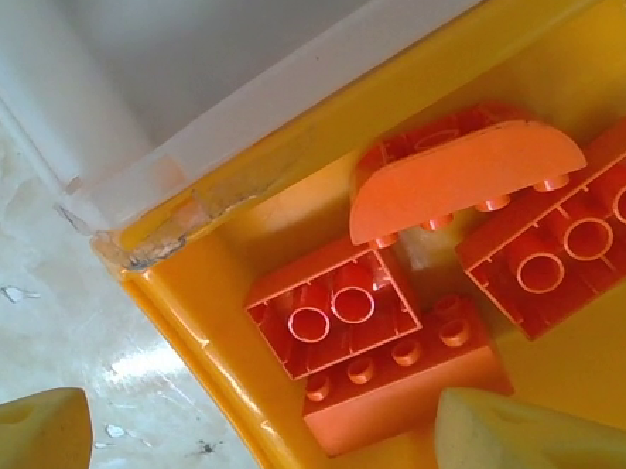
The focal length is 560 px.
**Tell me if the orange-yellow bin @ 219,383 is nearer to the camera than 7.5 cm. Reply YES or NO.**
NO

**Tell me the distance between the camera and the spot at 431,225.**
16.1 cm

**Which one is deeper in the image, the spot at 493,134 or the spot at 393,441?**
The spot at 393,441

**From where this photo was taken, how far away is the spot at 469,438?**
8.4 cm

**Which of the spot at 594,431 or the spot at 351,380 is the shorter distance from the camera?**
The spot at 594,431

